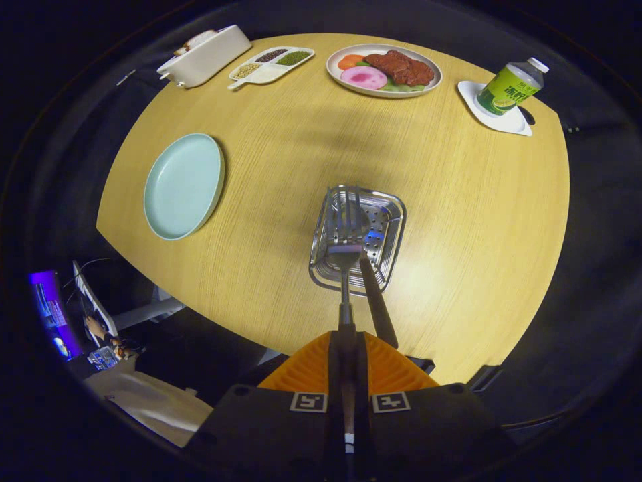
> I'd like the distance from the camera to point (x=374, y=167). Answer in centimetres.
about 27.6cm
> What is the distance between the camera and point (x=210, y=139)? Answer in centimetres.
about 29.1cm
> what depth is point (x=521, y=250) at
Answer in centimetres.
about 23.2cm
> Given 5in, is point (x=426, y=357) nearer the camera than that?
no
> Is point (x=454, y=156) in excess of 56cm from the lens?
no
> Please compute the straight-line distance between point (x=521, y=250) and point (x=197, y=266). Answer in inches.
about 20.8in
